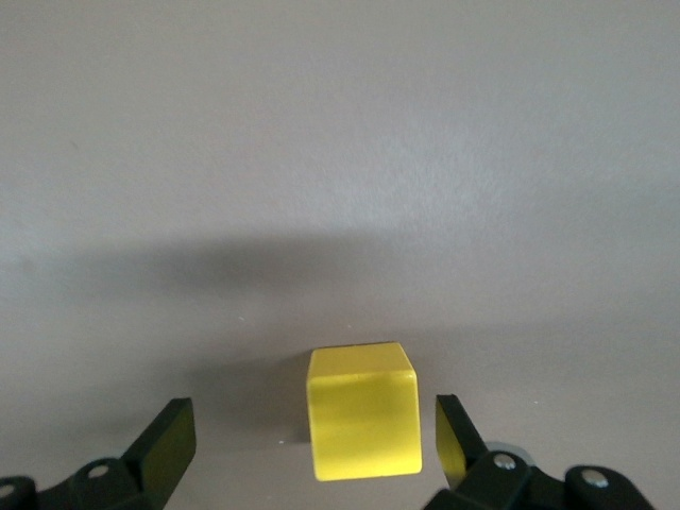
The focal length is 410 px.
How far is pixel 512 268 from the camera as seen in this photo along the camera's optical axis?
0.730 feet

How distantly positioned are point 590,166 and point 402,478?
201 mm

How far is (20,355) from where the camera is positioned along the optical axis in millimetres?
223

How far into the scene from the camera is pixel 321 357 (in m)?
0.210

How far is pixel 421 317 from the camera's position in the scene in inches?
8.83

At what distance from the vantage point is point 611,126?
0.218 meters

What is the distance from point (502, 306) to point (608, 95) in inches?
4.96

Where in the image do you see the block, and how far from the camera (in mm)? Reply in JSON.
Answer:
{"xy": [361, 411], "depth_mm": 183}

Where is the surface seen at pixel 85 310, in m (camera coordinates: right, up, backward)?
(-0.140, -0.029, -0.222)

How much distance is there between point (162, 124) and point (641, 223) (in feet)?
0.863

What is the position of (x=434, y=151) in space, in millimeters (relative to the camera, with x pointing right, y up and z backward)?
(48, 56, -218)

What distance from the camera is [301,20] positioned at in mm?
213

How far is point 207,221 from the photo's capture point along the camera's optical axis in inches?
8.64

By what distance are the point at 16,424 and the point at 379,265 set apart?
0.718ft

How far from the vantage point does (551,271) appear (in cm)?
22.3
